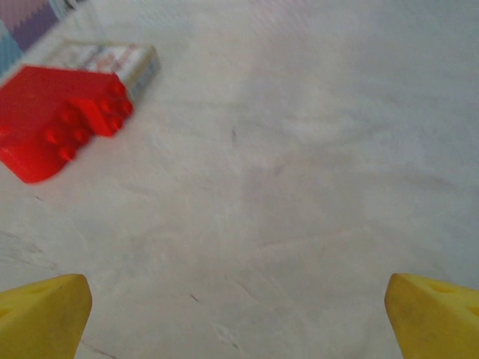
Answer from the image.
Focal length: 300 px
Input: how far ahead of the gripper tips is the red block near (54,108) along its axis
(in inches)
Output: approximately 4.4 inches
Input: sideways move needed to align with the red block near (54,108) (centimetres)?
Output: 11.2 centimetres left
